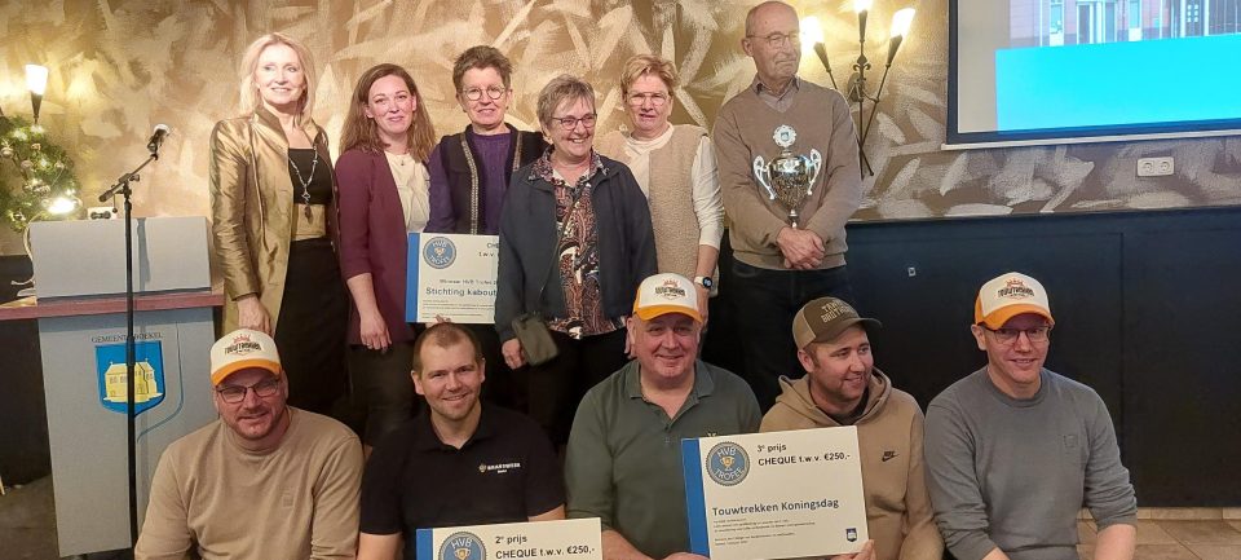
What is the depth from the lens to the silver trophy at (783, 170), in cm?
294.7
